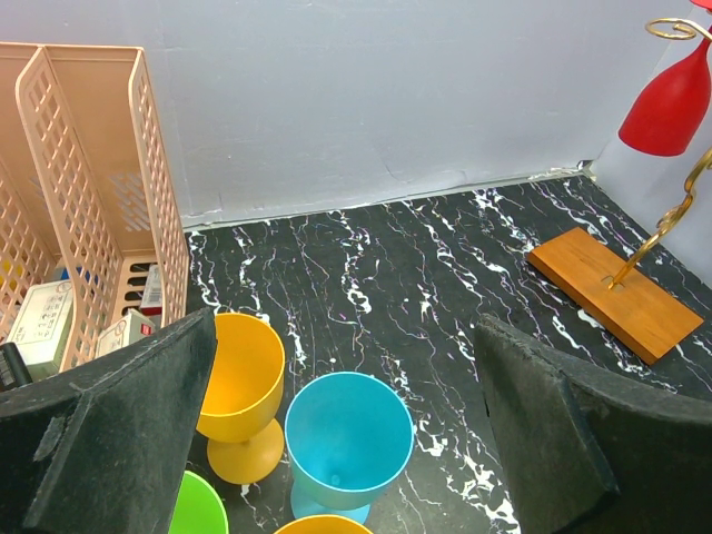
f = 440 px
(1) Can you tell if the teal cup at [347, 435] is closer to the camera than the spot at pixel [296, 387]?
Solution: yes
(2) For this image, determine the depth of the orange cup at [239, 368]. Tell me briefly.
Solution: The depth is 0.374 m.
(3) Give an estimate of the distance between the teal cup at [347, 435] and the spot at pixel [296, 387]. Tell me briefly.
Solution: ~0.135 m
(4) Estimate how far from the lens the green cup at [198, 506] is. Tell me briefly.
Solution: Somewhere near 0.264 m.
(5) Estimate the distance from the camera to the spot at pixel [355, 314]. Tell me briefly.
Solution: 0.557 m from the camera.
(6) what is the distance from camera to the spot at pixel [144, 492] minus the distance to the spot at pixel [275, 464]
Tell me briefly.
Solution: Just about -0.323 m.
